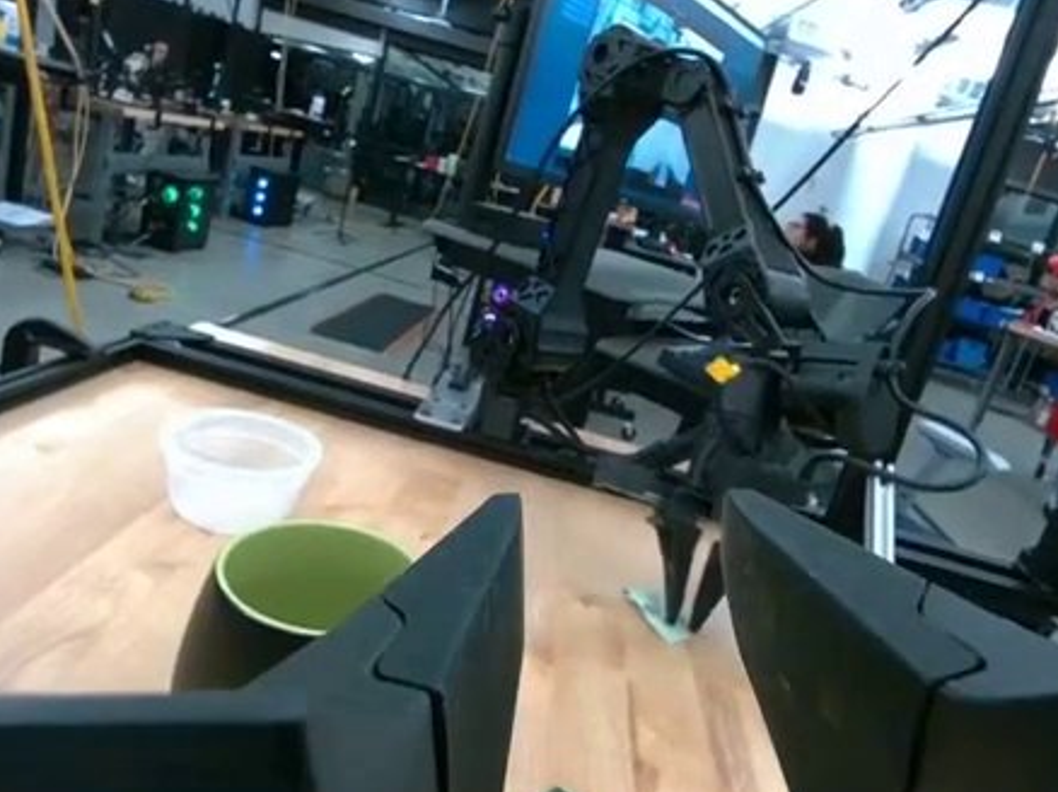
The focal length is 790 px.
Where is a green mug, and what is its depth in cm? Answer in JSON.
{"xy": [300, 573], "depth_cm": 34.7}
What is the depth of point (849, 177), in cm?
422.0
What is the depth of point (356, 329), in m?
3.476
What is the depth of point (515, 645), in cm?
9.2
